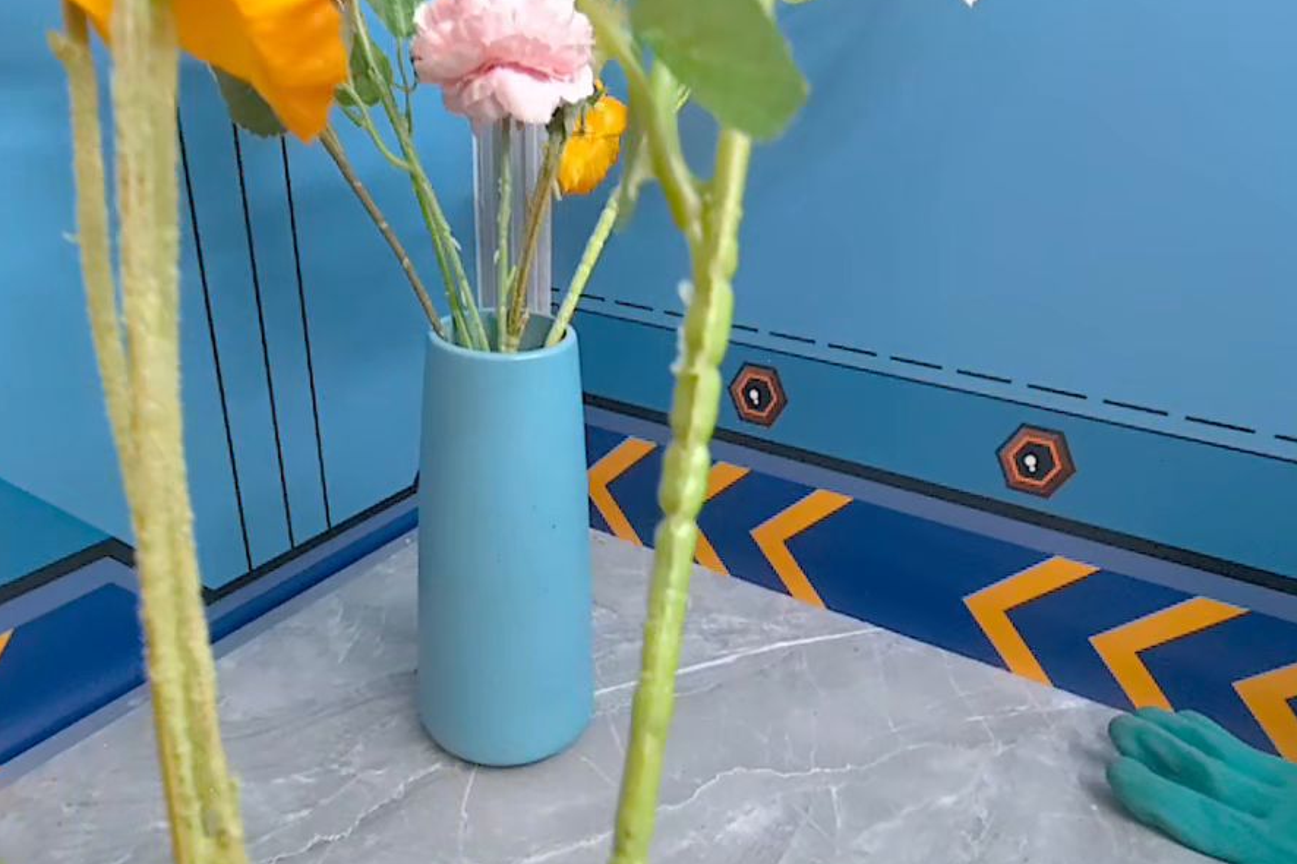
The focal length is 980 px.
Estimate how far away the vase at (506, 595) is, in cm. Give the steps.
Real size ≈ 20.6 cm
Edge pixels: (506, 355), (506, 765)
Size in the image = 765 - 355 = 410 px
Depth = focal length * real size / size in the image = 980 * 20.6 / 410 = 49.2 cm
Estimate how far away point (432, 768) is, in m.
0.537
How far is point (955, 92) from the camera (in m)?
0.585
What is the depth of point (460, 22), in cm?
41.6
